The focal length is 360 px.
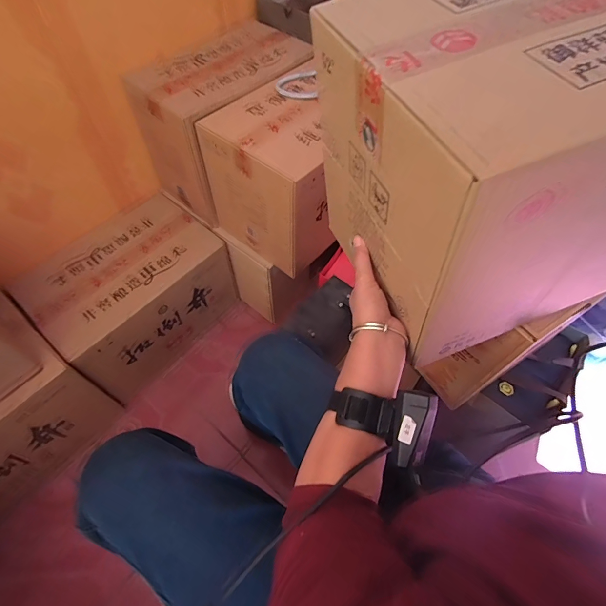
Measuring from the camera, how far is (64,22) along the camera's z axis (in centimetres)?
68.6

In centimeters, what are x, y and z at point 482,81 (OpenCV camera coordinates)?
(11.5, -14.1, 23.2)

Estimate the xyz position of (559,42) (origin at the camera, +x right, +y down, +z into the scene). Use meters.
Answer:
(0.171, -0.173, 0.241)

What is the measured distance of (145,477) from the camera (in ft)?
1.466

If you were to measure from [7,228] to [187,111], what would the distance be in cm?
46.8

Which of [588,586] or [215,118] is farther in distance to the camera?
[215,118]

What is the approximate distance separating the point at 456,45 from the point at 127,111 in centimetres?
85.3

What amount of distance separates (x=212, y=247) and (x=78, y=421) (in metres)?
0.512

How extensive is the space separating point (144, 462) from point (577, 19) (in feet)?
1.949

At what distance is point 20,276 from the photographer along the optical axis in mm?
847

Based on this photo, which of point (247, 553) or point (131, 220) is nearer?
point (247, 553)

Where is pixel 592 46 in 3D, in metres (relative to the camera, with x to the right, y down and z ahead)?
(0.189, -0.168, 0.238)

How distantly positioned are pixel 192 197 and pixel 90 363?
457 millimetres

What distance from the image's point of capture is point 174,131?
0.779 meters

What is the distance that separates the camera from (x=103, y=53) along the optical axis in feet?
2.504

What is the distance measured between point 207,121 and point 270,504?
68.8cm

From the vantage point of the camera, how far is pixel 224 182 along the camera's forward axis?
807mm

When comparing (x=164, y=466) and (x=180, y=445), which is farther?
(x=180, y=445)

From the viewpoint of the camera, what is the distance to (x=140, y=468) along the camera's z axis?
45.1 centimetres

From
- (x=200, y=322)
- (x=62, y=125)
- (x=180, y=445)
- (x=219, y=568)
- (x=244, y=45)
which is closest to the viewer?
(x=219, y=568)

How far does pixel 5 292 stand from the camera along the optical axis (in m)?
0.831

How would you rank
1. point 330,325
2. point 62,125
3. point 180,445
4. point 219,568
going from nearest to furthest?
1. point 219,568
2. point 180,445
3. point 330,325
4. point 62,125

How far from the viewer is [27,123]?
73.9 centimetres
